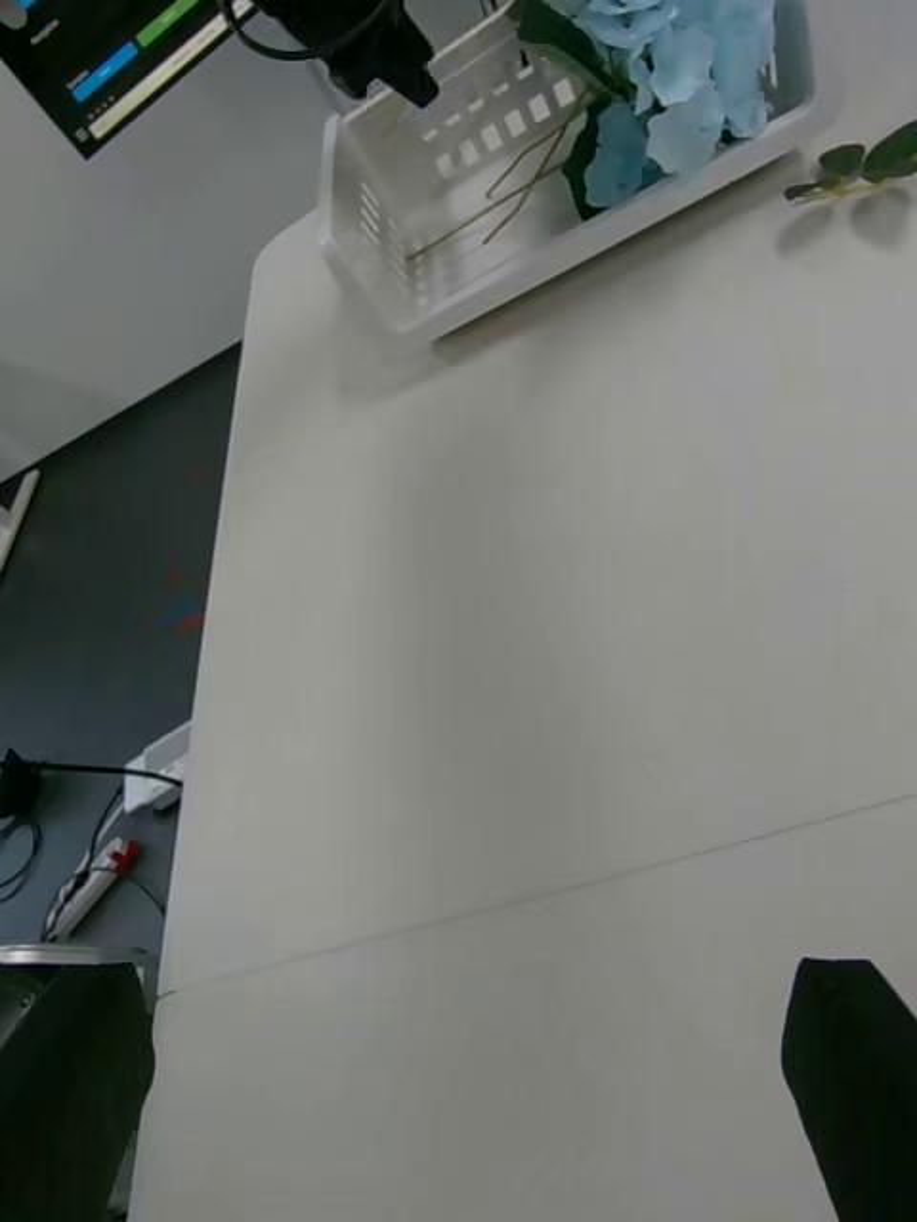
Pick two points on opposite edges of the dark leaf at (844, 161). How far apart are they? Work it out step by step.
Physical size ~ 2.6 cm
Edge pixels: (820, 161), (862, 161)
Size in the image = 862 - 820 = 42 px
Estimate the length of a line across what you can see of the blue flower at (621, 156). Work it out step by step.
Physical size ~ 3.4 cm
Edge pixels: (597, 154), (644, 159)
Size in the image = sqrt((644 - 597)**2 + (159 - 154)**2) = 47 px
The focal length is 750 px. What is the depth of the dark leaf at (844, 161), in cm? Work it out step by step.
Depth = focal length * physical size / size in the image = 750 * 2.6 / 42 = 46.4 cm
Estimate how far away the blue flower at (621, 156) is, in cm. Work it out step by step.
Depth = focal length * physical size / size in the image = 750 * 3.4 / 47 = 54.3 cm
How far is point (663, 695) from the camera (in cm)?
36.7
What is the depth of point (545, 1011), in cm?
31.9
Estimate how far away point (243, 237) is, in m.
2.310
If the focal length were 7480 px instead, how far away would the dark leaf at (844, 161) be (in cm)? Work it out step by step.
Depth = focal length * physical size / size in the image = 7480 * 2.6 / 42 = 463.0 cm
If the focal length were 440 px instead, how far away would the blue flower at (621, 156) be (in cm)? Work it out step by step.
Depth = focal length * physical size / size in the image = 440 * 3.4 / 47 = 31.8 cm
